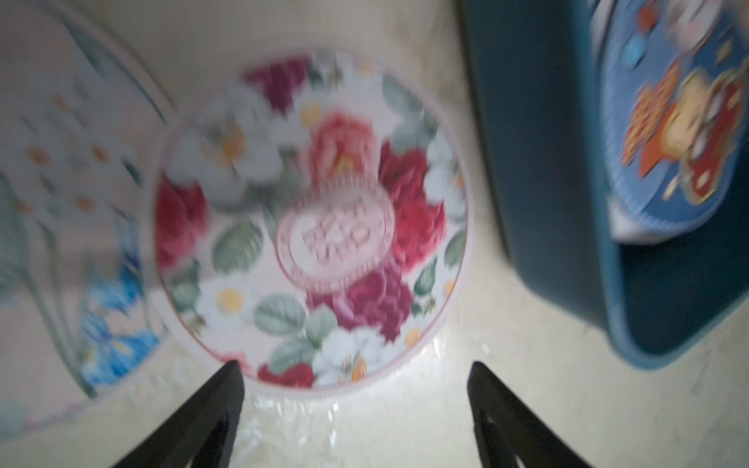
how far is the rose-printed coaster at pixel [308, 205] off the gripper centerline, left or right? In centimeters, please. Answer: Roughly 2.9 centimeters to the left.
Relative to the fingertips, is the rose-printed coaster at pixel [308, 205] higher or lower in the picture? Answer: In the picture, the rose-printed coaster at pixel [308, 205] appears higher than the fingertips.
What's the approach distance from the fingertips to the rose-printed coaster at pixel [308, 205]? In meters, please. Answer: Close to 0.059 meters.
